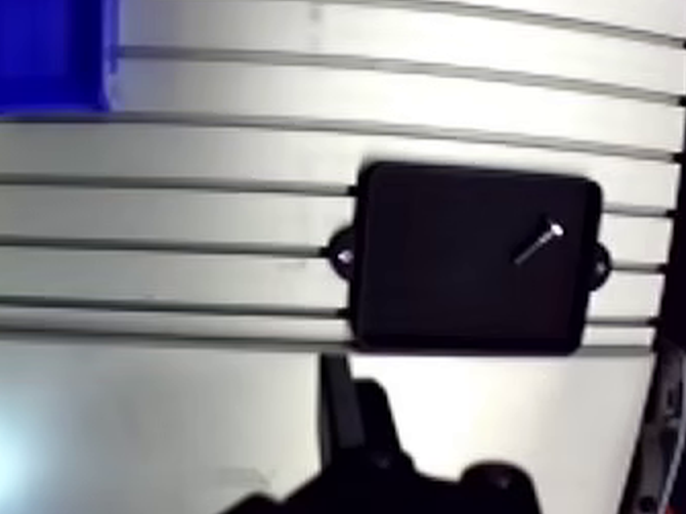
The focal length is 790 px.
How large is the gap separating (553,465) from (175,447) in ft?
1.121

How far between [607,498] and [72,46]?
623 mm

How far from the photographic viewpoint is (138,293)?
610 mm

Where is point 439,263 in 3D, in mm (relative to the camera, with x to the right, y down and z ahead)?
(77, 5, 629)

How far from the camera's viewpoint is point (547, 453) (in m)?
0.683

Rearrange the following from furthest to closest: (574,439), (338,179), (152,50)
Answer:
1. (574,439)
2. (338,179)
3. (152,50)

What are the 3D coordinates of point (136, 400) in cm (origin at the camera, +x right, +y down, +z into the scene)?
(-16.8, 11.7, 62.0)

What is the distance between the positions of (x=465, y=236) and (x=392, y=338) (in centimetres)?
10.1

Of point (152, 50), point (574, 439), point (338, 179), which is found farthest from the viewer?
point (574, 439)

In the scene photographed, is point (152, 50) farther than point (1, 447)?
No

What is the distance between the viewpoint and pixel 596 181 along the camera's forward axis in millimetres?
640

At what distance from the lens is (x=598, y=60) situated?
616 millimetres

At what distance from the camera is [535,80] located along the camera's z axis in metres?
0.617

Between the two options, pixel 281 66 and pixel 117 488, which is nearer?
pixel 281 66

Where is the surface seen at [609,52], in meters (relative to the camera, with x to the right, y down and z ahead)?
(0.224, -0.170, 0.615)

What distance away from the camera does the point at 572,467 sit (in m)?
0.691

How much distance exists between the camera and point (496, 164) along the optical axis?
625 millimetres

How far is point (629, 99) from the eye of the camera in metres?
0.629

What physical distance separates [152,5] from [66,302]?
24.6 cm

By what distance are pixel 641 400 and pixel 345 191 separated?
1.114 ft

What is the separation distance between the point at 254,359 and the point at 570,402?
283mm

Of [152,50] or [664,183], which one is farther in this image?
[664,183]

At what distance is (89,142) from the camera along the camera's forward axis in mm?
577
